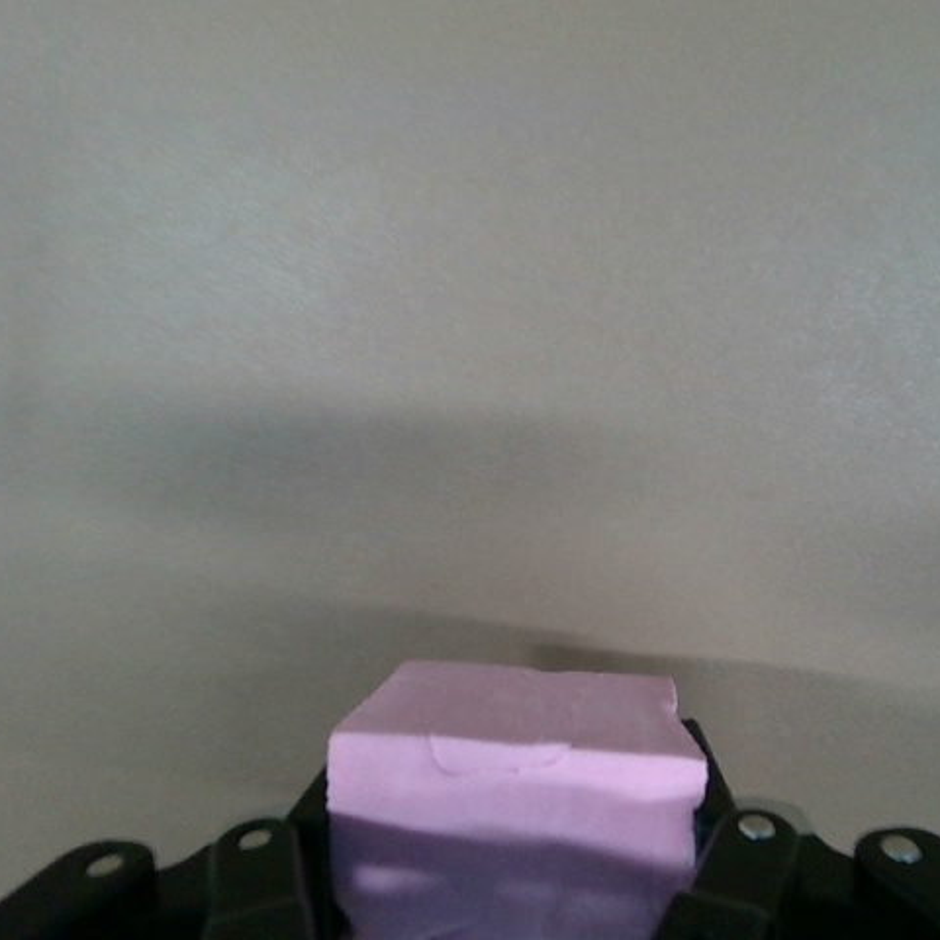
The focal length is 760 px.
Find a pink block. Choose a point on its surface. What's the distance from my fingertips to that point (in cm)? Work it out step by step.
Where the fingertips would meet: pixel (526, 749), depth ≈ 16.4 cm
Pink block: pixel (514, 803), depth ≈ 11.9 cm
Ahead = object depth - fingertip depth = 11.9 - 16.4 = -4.5 cm
Right of the fingertips ≈ 0.1 cm
Down from the fingertips ≈ -0.8 cm
Straight-line distance = sqrt(ahead^2 + right^2 + down^2) = sqrt((-4.5)^2 + 0.1^2 + (-0.8)^2) = 4.6 cm
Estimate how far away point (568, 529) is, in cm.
21.5
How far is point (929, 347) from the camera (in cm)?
20.0
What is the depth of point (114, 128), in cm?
21.9
